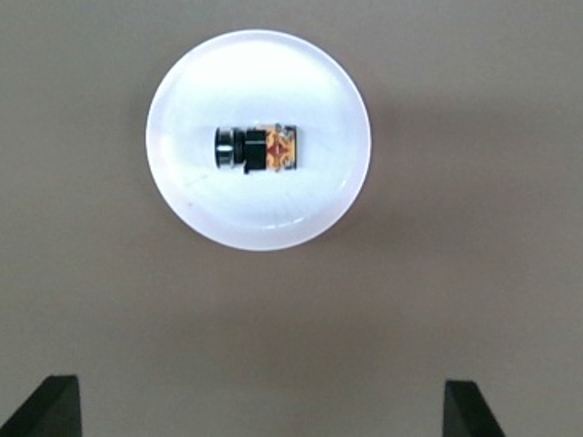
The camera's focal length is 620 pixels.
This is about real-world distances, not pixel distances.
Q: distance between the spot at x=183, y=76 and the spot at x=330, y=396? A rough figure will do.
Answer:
Around 13 inches
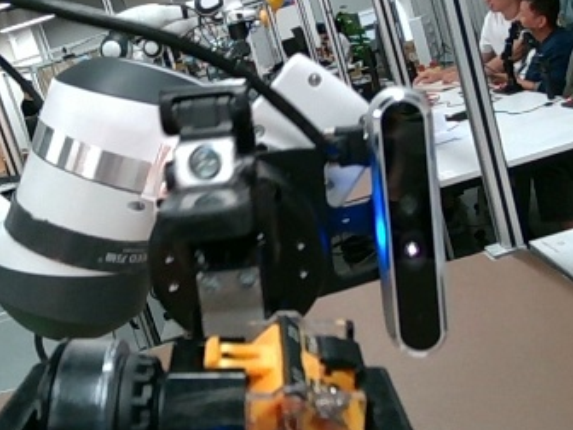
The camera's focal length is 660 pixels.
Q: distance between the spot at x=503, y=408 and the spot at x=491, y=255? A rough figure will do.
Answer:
Around 20 inches
